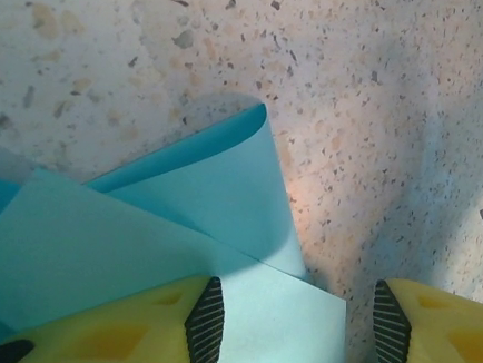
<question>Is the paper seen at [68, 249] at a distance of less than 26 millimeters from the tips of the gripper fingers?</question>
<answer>no</answer>
